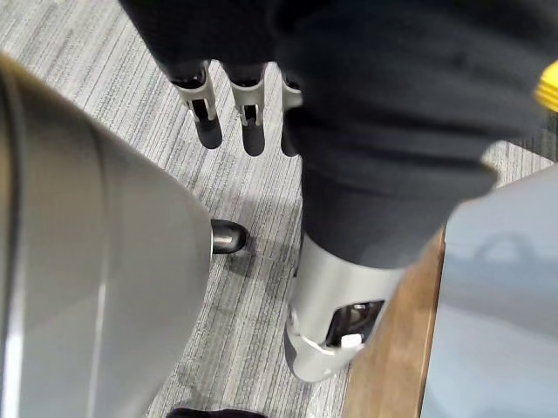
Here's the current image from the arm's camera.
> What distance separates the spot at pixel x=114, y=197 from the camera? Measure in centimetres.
10.8 cm or so.
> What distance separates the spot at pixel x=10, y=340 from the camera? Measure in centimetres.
6.6 cm or so.
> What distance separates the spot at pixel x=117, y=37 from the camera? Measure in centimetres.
59.0 cm or so.
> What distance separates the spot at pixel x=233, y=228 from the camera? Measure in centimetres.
51.0 cm or so.
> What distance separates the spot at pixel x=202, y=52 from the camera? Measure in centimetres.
8.2 cm or so.
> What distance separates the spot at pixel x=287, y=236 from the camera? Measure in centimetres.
54.3 cm or so.
